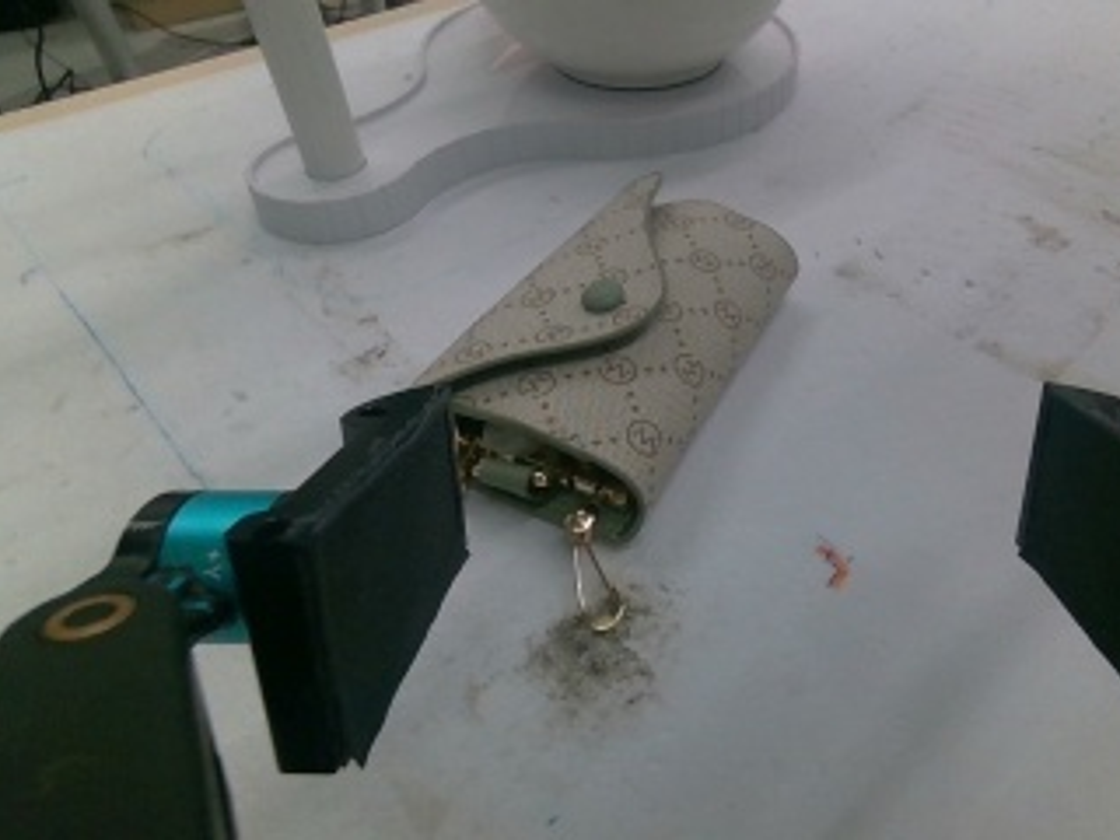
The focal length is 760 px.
If this photo were flipped upside down, would the beige patterned key pouch appear below the gold clip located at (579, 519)?
1: no
2: yes
Answer: 2: yes
A scanner reads this picture one horizontal line at a time, beginning with the bottom line. Which of the beige patterned key pouch or the gold clip does it reach first?
1: the gold clip
2: the beige patterned key pouch
Answer: 1: the gold clip
